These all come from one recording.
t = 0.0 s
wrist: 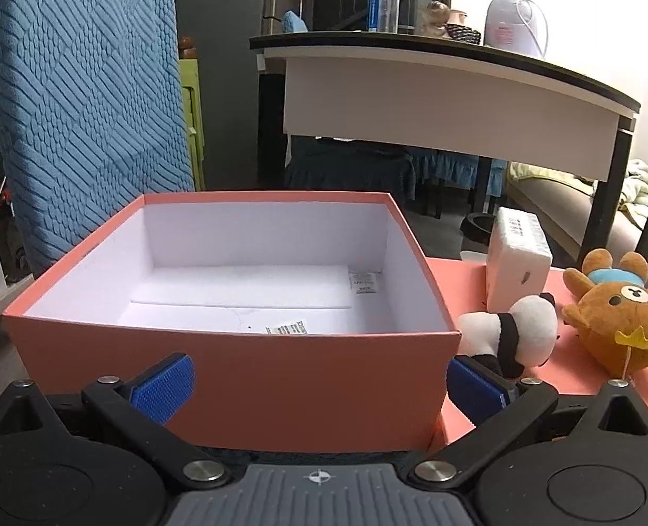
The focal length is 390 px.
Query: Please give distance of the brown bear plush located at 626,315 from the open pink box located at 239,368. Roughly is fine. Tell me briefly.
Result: ~33 centimetres
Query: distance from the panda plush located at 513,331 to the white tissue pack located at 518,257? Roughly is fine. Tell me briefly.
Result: Roughly 10 centimetres.
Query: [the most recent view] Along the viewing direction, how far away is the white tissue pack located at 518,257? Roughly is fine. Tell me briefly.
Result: Depth: 36 centimetres.
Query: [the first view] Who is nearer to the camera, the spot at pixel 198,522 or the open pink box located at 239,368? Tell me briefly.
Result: Going with the spot at pixel 198,522.
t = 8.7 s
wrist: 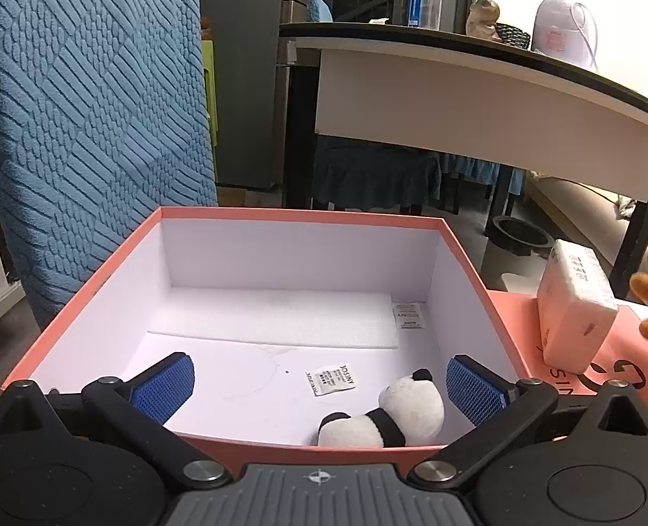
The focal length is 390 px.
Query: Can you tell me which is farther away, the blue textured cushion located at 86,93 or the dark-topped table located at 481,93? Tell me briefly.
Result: The dark-topped table is farther.
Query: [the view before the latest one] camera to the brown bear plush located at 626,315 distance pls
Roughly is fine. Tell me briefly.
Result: Close to 28 centimetres.
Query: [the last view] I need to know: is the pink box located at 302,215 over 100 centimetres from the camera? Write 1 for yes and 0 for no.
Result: 0
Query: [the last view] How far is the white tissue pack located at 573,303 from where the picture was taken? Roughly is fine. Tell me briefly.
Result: Roughly 31 centimetres.
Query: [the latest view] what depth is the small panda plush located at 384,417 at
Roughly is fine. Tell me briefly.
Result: Around 26 centimetres.
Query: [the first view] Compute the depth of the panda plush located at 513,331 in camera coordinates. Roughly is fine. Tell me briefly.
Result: Its depth is about 29 centimetres.
